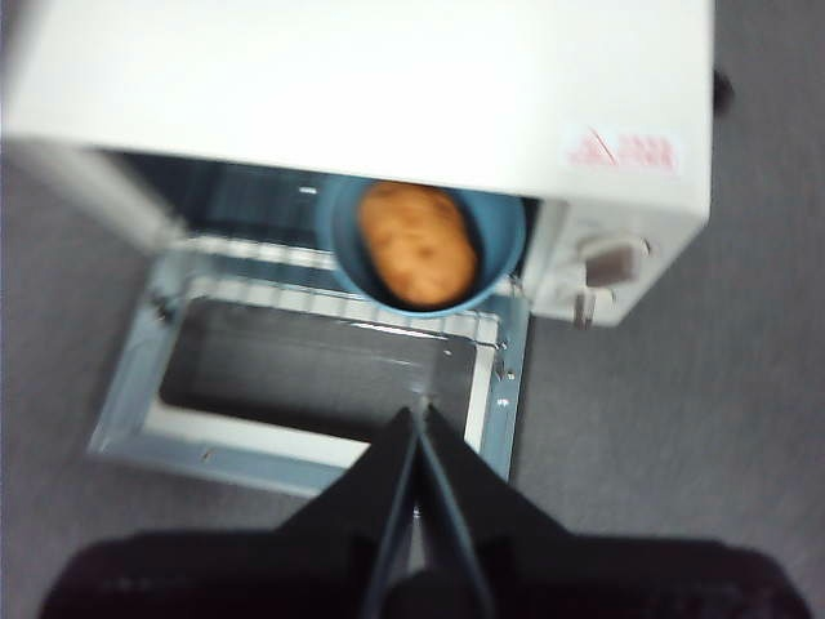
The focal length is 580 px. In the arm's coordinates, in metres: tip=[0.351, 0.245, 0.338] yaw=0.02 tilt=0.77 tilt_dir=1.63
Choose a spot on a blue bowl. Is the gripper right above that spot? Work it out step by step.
Blue bowl: at (494, 218)
Going straight down, the gripper lands at: (437, 512)
Error right in the picture ~ 0.037 m
Error up in the picture ~ 0.161 m
Picture right, in the arm's axes = (cos(yaw), sin(yaw)) = (cos(0.02), sin(0.02)) = (1.000, 0.020)
Picture up, in the arm's axes = (-sin(yaw), cos(yaw)) = (-0.020, 1.000)
Move = error right * picture right + error up * picture up = 0.037 * (1.000, 0.020) + 0.161 * (-0.020, 1.000) = (0.034, 0.162) m
Target = tip + move = (0.351, 0.245) + (0.034, 0.162) = (0.385, 0.407) m
Length of the move = sqrt(0.034**2 + 0.162**2) = 0.166 m
Lined up (within 0.02 m)? 0.166 >= 0.02, so no
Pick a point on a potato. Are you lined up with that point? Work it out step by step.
Potato: at (414, 228)
Going straight down, the gripper lands at: (437, 512)
Error right in the picture ~ -0.011 m
Error up in the picture ~ 0.147 m
Picture right, in the arm's axes = (cos(yaw), sin(yaw)) = (cos(0.02), sin(0.02)) = (1.000, 0.020)
Picture up, in the arm's axes = (-sin(yaw), cos(yaw)) = (-0.020, 1.000)
Move = error right * picture right + error up * picture up = -0.011 * (1.000, 0.020) + 0.147 * (-0.020, 1.000) = (-0.014, 0.147) m
Target = tip + move = (0.351, 0.245) + (-0.014, 0.147) = (0.337, 0.392) m
Length of the move = sqrt((-0.014)**2 + 0.147**2) = 0.148 m
Lined up (within 0.02 m)? 0.148 >= 0.02, so no
